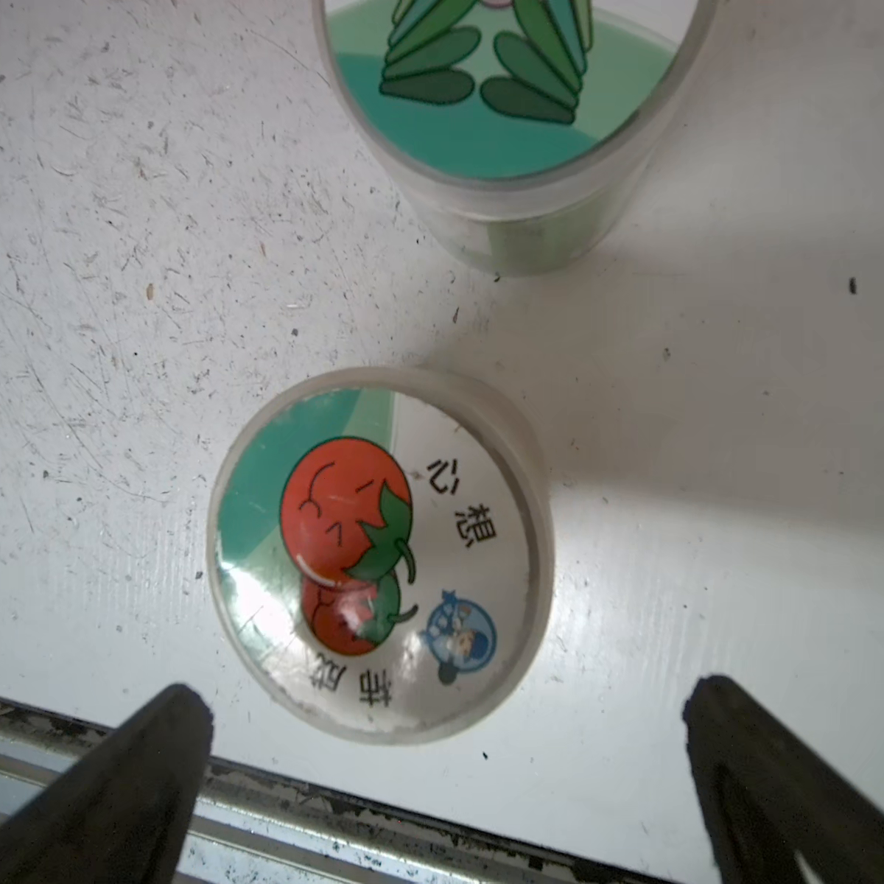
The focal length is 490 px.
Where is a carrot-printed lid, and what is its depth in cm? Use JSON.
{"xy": [496, 87], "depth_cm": 10.2}
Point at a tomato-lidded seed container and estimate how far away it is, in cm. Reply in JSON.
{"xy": [379, 569], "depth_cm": 11.1}
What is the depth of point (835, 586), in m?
0.178
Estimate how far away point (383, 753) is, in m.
0.214
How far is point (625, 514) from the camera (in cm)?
18.8
